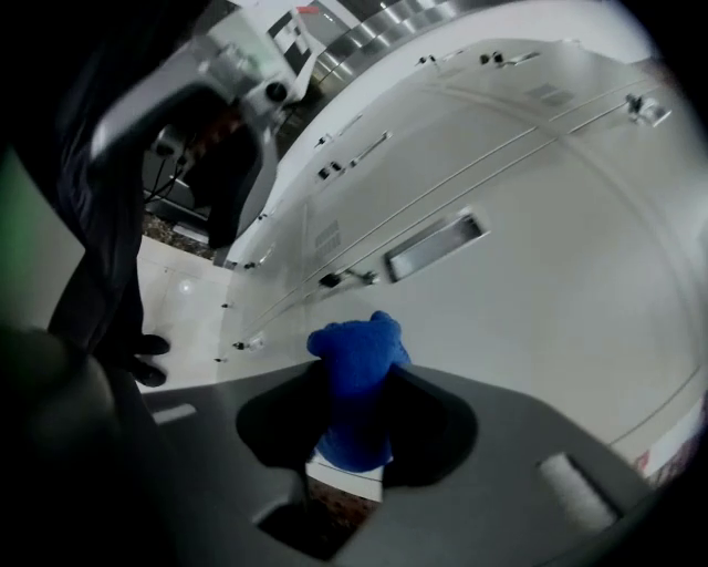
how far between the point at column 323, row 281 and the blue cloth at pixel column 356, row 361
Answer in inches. 5.1
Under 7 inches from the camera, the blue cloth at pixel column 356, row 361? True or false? True
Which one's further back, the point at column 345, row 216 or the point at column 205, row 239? point at column 205, row 239
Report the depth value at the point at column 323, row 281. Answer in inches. 7.8
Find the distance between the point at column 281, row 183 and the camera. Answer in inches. 25.7
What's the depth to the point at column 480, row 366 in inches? 4.0
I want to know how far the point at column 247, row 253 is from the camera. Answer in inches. 31.9
